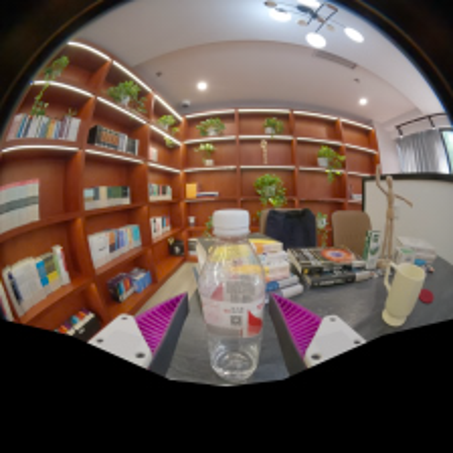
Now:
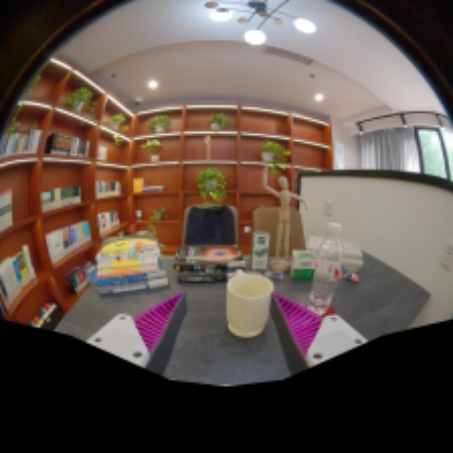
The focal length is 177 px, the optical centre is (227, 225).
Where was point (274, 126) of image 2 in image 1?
[324, 131]
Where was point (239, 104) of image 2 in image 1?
[291, 108]
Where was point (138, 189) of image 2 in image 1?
[191, 194]
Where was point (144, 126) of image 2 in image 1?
[194, 130]
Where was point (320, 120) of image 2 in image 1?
[364, 124]
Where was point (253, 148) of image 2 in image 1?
[309, 153]
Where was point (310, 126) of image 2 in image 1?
[356, 130]
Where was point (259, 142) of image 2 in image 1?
[314, 147]
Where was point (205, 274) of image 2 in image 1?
[336, 276]
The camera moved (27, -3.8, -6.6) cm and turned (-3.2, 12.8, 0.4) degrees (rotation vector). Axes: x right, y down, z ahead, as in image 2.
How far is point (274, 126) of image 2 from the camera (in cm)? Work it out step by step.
In image 1: (324, 131)
Lens distortion: too large to triangulate
Depth by eye ≈ 241.0 cm
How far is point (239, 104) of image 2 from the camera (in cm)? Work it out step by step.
In image 1: (291, 108)
Lens distortion: too large to triangulate
Depth by eye ≈ 213.9 cm
